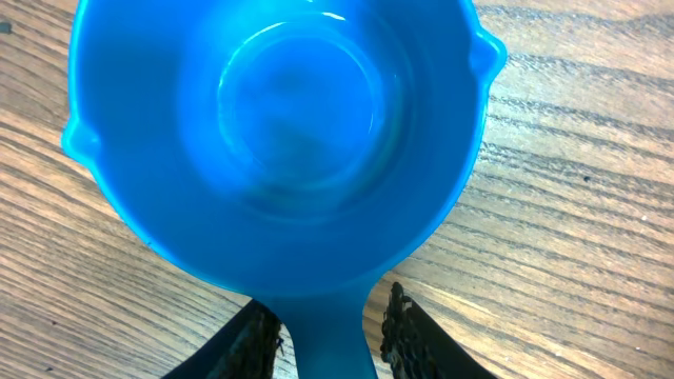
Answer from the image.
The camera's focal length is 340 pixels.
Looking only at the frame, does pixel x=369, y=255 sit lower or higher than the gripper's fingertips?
Higher
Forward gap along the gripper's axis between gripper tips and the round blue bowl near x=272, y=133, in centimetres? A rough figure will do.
4 cm
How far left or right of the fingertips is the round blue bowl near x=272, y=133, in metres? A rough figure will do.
Left: 0.02 m
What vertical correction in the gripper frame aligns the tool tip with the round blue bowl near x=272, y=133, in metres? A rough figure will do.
Up: 0.04 m
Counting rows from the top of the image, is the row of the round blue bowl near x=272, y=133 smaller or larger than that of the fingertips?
Smaller
